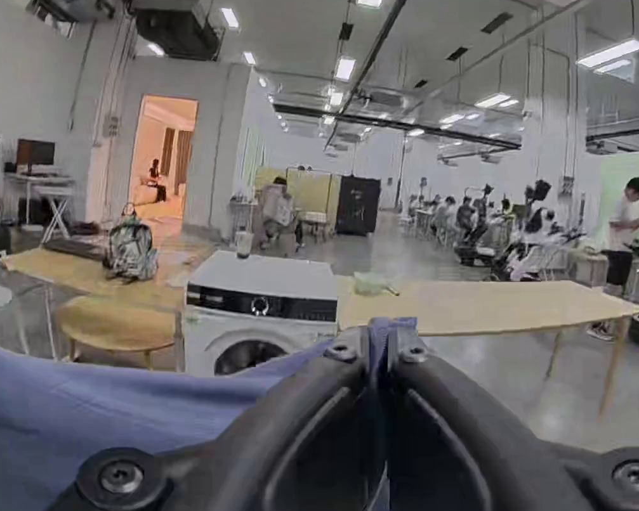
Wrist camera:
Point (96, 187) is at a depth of 5476 mm.
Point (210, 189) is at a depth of 6099 mm.
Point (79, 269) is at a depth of 1504 mm.
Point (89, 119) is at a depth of 5003 mm.
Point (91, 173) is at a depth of 5261 mm.
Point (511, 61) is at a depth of 5992 mm.
